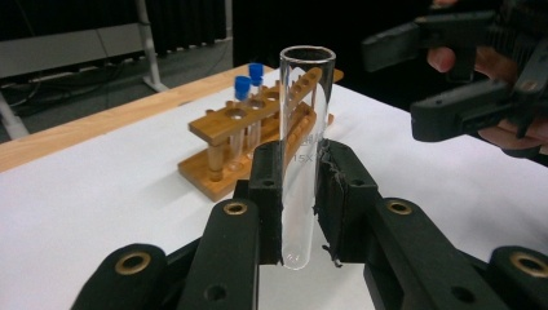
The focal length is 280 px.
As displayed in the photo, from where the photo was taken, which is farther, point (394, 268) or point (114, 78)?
point (114, 78)

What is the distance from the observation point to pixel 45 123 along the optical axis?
1427 millimetres

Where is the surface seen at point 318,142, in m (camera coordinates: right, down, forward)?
(0.013, -0.004, 0.082)

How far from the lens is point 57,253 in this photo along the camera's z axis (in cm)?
24.3

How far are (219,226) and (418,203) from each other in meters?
0.320

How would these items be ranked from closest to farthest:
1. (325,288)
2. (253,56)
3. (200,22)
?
(325,288), (253,56), (200,22)

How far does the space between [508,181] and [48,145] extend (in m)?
0.627

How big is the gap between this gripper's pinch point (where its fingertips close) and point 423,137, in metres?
0.077

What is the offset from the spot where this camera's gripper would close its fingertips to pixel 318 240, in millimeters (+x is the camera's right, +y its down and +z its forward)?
(34, 78, 162)

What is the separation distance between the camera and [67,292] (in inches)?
8.61

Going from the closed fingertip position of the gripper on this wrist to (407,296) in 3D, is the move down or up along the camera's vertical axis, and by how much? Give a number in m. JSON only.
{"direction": "down", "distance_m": 0.020}

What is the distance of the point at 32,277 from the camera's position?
0.741 ft

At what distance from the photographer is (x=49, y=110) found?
151.9 centimetres

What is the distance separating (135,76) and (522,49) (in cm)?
212.8

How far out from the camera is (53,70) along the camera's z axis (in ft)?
5.768

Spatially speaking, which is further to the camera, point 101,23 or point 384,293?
point 101,23

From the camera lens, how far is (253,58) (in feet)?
4.811

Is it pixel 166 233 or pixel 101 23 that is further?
pixel 101 23

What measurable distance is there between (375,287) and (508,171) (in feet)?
1.432

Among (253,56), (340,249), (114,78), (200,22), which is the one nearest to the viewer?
(340,249)

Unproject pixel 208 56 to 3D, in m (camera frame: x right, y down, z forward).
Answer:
(-0.531, -0.818, 2.309)

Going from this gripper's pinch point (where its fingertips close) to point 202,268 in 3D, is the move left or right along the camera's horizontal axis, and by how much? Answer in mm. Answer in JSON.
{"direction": "left", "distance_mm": 24}

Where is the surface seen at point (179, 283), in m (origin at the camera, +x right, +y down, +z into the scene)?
(-0.022, 0.029, 0.064)

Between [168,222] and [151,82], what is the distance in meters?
1.740

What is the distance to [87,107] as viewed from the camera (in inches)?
62.08

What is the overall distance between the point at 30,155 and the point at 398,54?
0.450 m

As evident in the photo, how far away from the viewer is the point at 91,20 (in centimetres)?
164.9
